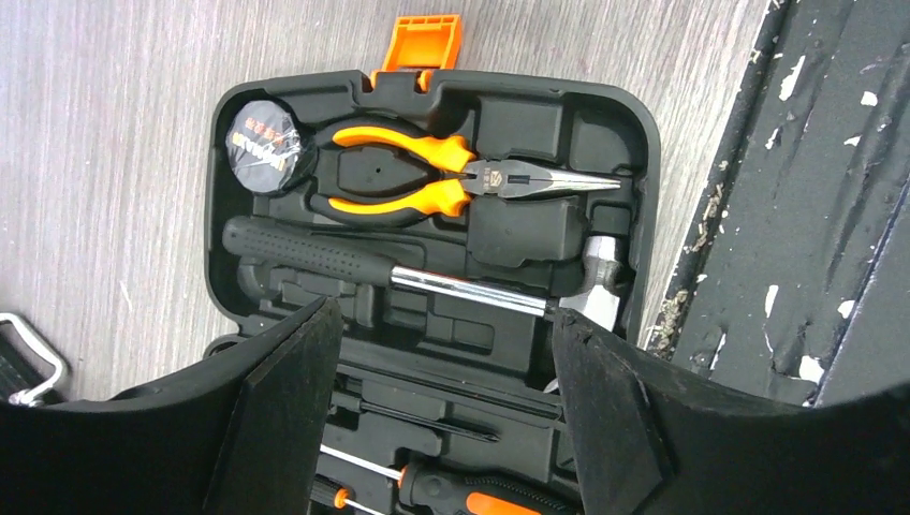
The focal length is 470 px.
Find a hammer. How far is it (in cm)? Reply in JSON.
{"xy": [257, 238], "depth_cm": 27.2}
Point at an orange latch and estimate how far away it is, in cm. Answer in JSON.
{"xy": [425, 45], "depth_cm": 24.5}
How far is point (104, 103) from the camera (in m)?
0.359
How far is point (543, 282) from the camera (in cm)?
22.6
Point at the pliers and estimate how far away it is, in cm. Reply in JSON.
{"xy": [510, 177], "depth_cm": 22.1}
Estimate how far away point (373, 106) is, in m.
0.234
